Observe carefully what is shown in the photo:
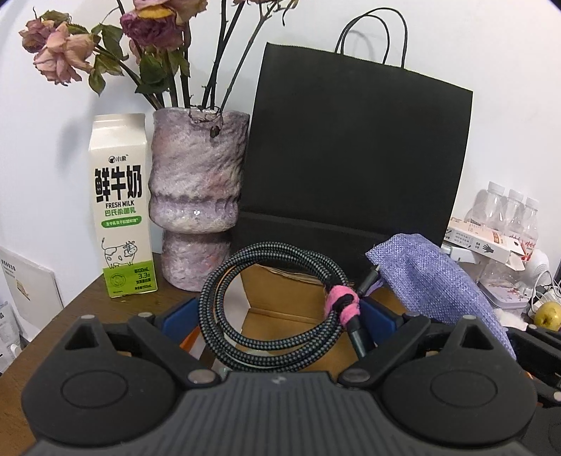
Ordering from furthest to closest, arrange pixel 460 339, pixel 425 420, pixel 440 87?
pixel 440 87, pixel 460 339, pixel 425 420

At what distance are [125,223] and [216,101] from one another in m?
0.225

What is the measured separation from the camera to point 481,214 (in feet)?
1.210

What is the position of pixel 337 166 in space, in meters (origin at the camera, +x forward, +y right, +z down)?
(0.281, 0.062, -0.068)

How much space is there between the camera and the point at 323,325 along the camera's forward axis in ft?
0.424

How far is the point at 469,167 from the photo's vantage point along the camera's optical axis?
0.364 metres

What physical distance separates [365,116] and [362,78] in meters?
0.045

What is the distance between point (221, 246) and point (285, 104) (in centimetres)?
19.9

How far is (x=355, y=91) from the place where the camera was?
0.252 m

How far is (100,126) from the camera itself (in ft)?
0.806

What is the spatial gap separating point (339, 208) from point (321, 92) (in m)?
0.132

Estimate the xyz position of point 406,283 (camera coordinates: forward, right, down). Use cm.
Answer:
(17.5, 9.2, 4.0)

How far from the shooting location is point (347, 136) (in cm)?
26.9

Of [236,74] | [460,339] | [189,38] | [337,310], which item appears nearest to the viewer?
[460,339]

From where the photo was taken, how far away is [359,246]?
1.000 ft

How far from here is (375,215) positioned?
292 millimetres

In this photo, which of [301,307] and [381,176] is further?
[301,307]

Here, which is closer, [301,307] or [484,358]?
[484,358]

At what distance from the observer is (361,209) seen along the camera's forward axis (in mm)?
292

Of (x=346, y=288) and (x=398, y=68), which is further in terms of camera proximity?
(x=398, y=68)

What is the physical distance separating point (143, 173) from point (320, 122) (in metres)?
0.209

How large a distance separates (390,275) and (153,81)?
32.3 cm

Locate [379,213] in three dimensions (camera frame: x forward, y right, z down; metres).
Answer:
(0.291, 0.114, -0.017)
